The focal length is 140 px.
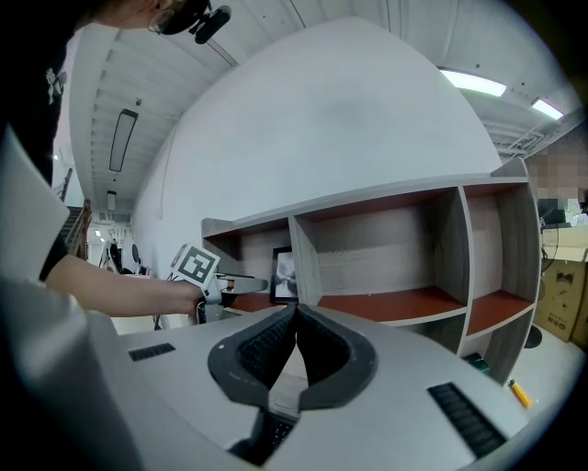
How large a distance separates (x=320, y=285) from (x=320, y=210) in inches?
8.26

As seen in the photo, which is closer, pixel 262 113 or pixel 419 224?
pixel 419 224

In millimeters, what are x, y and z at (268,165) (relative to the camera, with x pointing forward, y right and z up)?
(450, -93, 243)

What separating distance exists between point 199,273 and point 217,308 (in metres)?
0.079

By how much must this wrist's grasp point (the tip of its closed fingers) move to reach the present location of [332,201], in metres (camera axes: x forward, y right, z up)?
(0.134, 0.073, 0.112)

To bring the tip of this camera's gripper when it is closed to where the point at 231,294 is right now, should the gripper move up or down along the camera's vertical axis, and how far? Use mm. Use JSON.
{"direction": "down", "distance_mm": 73}

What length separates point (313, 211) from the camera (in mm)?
254

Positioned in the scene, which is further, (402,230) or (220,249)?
(220,249)

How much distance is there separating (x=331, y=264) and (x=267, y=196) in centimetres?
29.1

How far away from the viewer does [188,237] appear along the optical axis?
2.200 ft

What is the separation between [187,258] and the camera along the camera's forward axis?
20.6 cm

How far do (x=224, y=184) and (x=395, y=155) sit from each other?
2.054 feet

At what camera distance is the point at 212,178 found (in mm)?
590

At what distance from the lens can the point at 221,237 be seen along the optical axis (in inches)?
16.77

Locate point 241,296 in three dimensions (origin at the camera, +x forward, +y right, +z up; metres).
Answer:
(0.421, -0.179, -0.206)

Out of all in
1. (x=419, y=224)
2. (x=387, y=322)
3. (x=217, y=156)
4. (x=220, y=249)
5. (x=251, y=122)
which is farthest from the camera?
(x=217, y=156)

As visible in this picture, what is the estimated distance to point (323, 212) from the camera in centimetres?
26.9

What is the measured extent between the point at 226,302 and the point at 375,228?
1.248ft

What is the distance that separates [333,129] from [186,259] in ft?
1.656

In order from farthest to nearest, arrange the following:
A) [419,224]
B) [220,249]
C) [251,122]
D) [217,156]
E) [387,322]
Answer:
[217,156]
[251,122]
[220,249]
[419,224]
[387,322]

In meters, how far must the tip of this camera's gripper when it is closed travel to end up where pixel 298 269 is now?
0.150

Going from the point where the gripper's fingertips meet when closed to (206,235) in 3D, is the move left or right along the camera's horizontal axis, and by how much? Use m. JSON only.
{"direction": "left", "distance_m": 0.264}

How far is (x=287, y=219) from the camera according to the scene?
283mm

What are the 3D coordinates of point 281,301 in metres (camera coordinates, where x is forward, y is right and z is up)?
(0.337, -0.035, -0.172)

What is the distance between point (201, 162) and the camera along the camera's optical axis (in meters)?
0.658

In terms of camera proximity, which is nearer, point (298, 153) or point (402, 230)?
point (402, 230)

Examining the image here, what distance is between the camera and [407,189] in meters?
0.186
